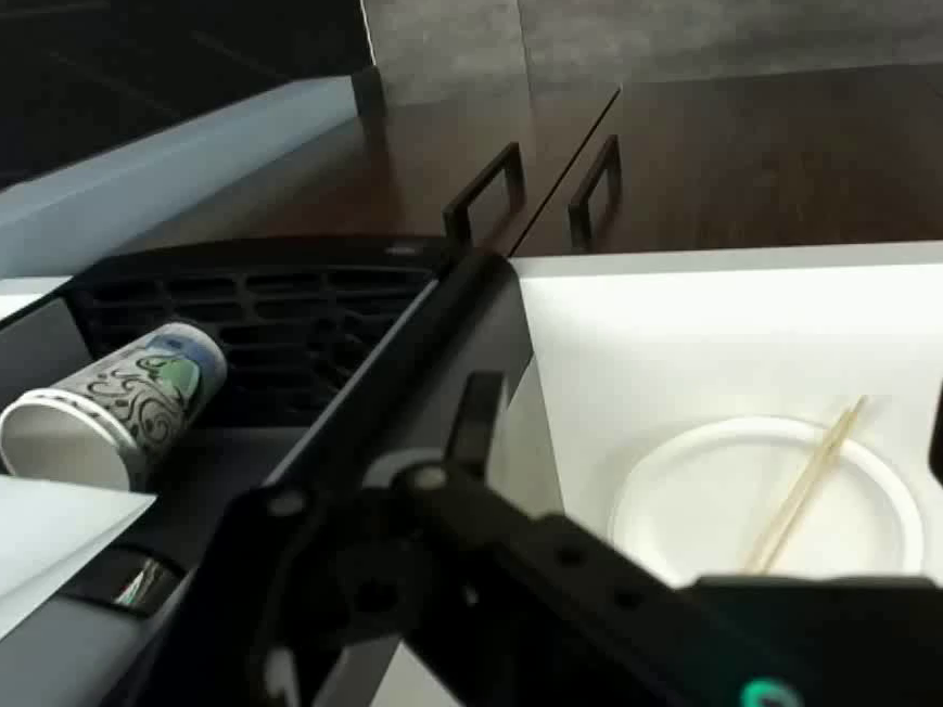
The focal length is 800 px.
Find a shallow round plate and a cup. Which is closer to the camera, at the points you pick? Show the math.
Shallow round plate: at (704, 488), depth ≈ 60.3 cm
Cup: at (91, 428), depth ≈ 46.3 cm
Comparison: 46.3 < 60.3
Closer to the camera: cup
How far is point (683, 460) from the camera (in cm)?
59.1
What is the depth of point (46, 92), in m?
1.284
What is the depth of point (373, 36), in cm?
147.9
